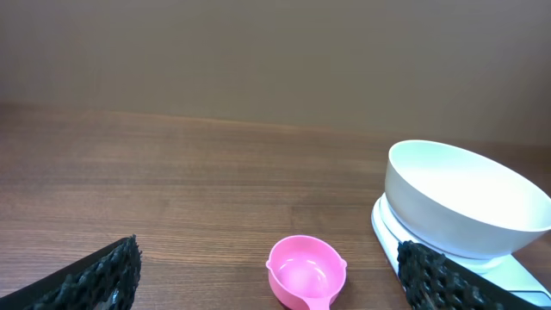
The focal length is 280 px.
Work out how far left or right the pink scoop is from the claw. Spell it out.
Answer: Right by thirty-one millimetres.
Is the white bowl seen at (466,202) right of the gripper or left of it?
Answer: Right.
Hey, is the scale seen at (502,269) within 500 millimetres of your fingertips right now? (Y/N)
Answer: Y.
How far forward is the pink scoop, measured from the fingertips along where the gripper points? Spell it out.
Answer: One hundred forty-three millimetres.
